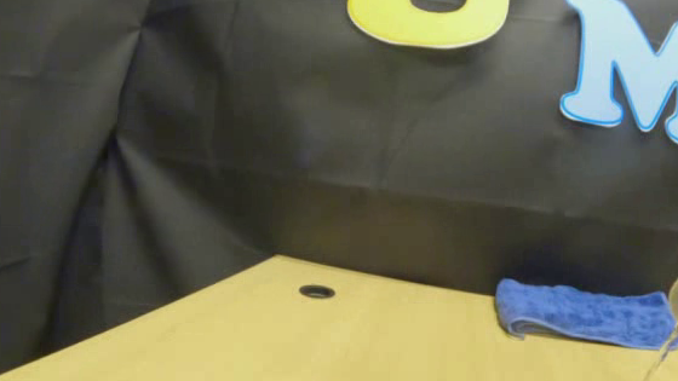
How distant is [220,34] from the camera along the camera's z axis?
0.74 meters

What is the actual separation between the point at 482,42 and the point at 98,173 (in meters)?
0.85

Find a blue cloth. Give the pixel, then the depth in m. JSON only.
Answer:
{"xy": [582, 313], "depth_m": 0.491}

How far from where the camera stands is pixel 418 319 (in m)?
0.52

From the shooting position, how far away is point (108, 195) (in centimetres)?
77.2

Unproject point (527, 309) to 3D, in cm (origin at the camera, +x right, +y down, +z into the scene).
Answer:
(28.9, 20.7, 51.4)

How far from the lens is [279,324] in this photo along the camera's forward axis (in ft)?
1.48

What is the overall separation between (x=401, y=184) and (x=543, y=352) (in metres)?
0.40

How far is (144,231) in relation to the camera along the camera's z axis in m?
0.78

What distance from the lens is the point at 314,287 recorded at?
2.057ft

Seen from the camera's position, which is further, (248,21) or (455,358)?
(248,21)

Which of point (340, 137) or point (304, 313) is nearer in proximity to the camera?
point (304, 313)

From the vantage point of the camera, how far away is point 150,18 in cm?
76.8

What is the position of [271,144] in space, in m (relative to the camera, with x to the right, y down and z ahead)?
(-0.131, -0.101, 0.729)

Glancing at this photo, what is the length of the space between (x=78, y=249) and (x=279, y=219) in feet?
1.56

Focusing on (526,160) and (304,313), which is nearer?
(304,313)

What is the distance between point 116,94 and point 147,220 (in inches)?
13.09

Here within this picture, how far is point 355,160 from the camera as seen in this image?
69.9 centimetres
